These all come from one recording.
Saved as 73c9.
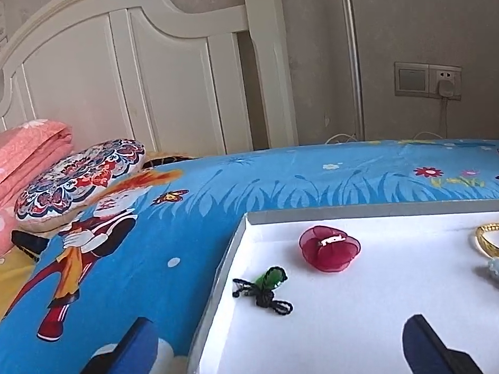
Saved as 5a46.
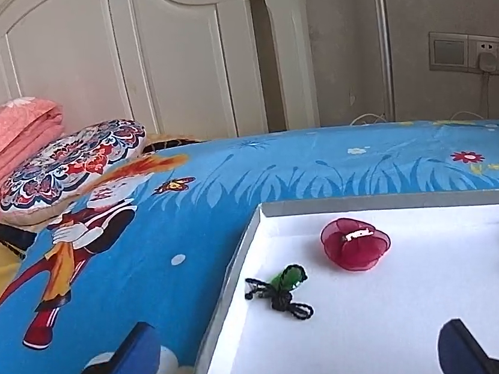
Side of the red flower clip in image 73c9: right.
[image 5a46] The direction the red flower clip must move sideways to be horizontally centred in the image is left.
